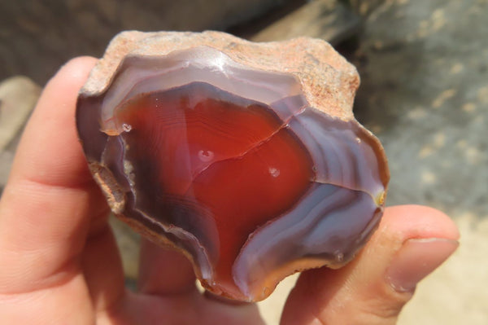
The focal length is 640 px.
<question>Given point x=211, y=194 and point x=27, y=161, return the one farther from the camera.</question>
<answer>Measured from the camera, the farther of point x=211, y=194 and point x=27, y=161 is point x=27, y=161.</answer>
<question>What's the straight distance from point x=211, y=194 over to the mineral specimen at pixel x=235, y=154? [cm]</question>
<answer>The distance from point x=211, y=194 to the mineral specimen at pixel x=235, y=154 is 1.0 centimetres.</answer>
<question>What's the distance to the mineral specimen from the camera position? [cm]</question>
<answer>The mineral specimen is at a depth of 13.5 centimetres.</answer>
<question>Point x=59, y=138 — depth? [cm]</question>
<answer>From where the picture was taken, point x=59, y=138 is about 16.2 centimetres away.</answer>
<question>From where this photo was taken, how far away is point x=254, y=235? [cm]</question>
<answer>The camera is separated from point x=254, y=235 by 13.7 centimetres.</answer>
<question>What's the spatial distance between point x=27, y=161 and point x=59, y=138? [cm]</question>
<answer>A straight line from point x=27, y=161 to point x=59, y=138 would be 1.1 centimetres long.</answer>
